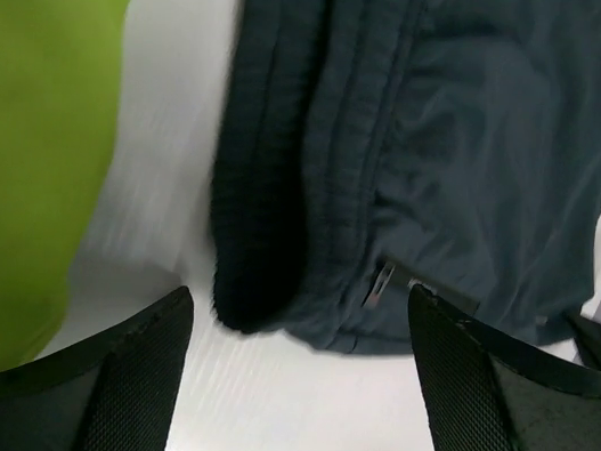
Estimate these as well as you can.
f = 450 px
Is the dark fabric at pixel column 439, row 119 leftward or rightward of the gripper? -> Pretty sure it's right.
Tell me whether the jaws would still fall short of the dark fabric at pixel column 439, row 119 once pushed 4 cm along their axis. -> Yes
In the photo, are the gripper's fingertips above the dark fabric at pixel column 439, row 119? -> No.
